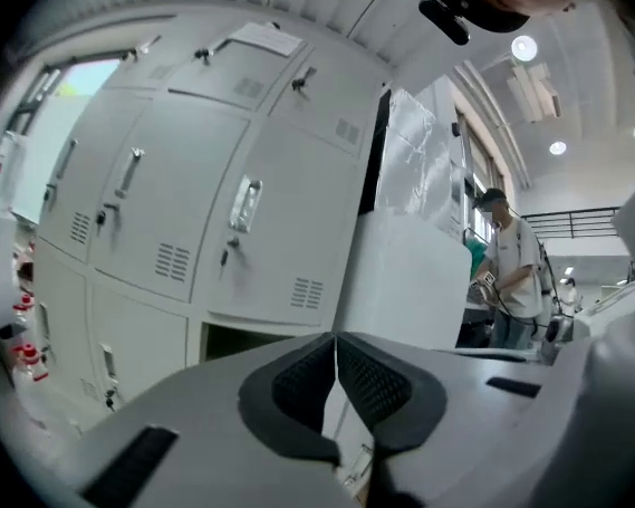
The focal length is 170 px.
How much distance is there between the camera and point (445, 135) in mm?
623

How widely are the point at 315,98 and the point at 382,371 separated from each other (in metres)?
0.57

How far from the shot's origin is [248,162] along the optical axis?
12.71 inches

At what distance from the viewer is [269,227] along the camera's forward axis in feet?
1.10

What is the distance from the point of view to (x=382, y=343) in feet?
0.28

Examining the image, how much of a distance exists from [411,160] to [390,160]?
0.12 meters

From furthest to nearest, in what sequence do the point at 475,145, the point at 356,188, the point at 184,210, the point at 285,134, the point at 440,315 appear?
the point at 475,145, the point at 440,315, the point at 356,188, the point at 285,134, the point at 184,210

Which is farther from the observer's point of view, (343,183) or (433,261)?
(433,261)

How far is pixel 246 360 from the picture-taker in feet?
0.22

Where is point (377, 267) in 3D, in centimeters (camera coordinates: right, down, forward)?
(14.6, 3.3, 39.2)

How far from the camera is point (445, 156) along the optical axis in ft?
2.00

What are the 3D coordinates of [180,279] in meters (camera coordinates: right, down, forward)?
(-0.274, 0.051, 0.289)

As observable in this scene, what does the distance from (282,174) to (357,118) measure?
0.31m

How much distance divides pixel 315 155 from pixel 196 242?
1.059 feet

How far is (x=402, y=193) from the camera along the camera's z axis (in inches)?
19.73

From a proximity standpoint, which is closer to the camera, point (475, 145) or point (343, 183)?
point (343, 183)

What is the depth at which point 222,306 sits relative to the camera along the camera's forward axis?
302 mm
